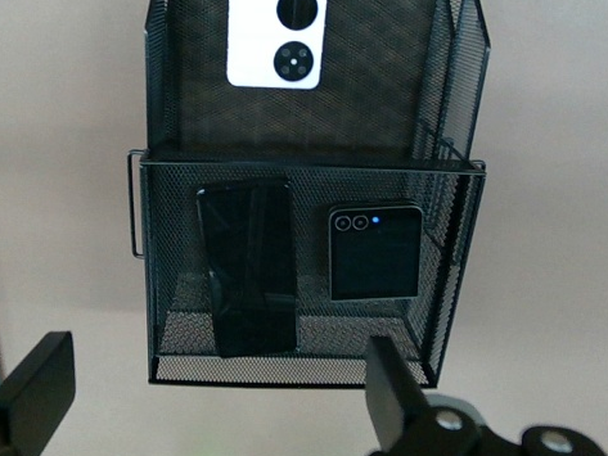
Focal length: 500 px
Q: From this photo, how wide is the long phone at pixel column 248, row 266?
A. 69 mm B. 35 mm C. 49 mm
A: A. 69 mm
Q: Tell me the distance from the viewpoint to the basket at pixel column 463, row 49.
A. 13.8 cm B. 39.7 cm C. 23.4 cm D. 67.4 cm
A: B. 39.7 cm
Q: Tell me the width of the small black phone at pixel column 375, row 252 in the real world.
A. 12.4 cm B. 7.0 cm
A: B. 7.0 cm
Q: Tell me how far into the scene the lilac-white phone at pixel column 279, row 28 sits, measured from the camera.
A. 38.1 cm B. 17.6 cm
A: A. 38.1 cm
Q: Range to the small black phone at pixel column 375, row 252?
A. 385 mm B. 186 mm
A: A. 385 mm
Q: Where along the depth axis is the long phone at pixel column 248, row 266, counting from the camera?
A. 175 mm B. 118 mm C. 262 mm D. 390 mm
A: D. 390 mm
